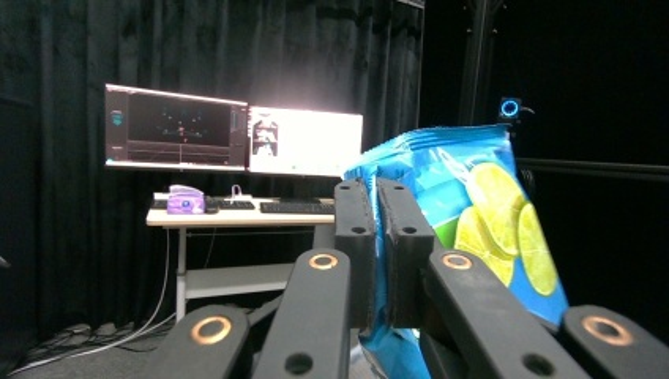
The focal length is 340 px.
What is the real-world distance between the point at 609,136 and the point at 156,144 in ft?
5.597

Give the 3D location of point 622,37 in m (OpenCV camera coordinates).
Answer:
(0.865, -0.460, 1.023)

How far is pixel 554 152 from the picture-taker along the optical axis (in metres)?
1.190

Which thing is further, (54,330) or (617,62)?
(54,330)

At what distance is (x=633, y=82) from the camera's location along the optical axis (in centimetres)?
100.4

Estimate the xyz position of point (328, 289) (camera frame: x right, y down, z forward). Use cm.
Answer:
(-0.1, 1.8, 6.2)

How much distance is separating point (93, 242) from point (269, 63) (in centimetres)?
128.7

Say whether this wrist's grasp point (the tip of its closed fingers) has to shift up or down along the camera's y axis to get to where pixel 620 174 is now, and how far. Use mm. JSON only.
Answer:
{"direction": "up", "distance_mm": 52}

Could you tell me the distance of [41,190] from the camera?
1.516m

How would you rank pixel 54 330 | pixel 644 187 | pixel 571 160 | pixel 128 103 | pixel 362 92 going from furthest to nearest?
pixel 362 92 > pixel 54 330 > pixel 128 103 > pixel 571 160 > pixel 644 187

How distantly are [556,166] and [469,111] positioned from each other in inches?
15.26

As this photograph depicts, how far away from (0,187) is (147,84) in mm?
734

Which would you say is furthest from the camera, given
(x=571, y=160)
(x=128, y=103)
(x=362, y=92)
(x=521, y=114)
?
(x=362, y=92)

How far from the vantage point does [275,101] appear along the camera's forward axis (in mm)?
1967

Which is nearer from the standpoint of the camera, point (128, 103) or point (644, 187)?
point (644, 187)

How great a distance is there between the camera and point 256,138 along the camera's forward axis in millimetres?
1726

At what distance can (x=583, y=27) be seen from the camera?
3.634 feet

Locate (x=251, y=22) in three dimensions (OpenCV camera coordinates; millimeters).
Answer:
(-452, -910, 1857)

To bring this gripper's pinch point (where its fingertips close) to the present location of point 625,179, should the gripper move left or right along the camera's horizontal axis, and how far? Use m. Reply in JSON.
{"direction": "right", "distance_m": 0.837}

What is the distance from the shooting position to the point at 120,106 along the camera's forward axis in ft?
4.679

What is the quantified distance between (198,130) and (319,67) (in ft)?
2.816

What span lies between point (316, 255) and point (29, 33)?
79.19 inches

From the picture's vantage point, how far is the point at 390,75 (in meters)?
2.318

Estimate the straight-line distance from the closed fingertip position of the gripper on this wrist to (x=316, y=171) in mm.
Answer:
1720

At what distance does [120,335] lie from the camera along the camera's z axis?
170.4cm

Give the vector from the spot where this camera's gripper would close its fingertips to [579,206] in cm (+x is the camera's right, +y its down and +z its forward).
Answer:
(78.7, 4.5, 99.0)

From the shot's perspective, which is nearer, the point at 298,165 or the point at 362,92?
the point at 298,165
